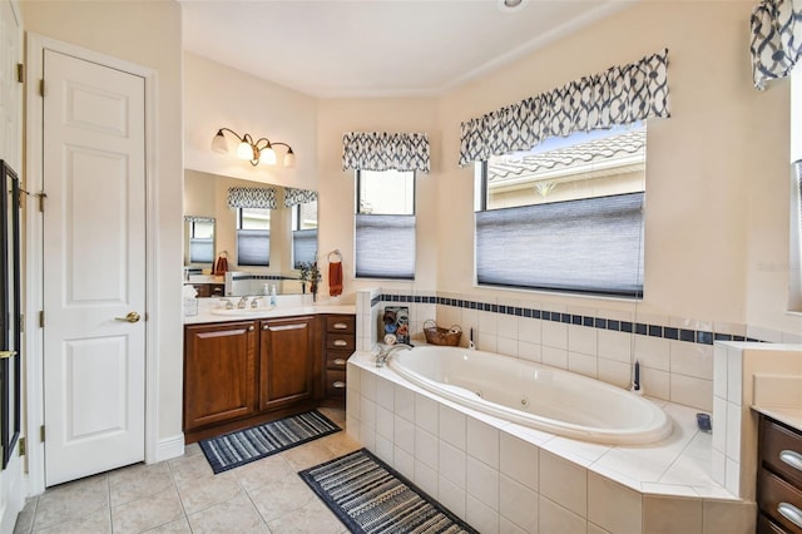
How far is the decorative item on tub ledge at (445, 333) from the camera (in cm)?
299.0
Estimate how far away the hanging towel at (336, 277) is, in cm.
328.3
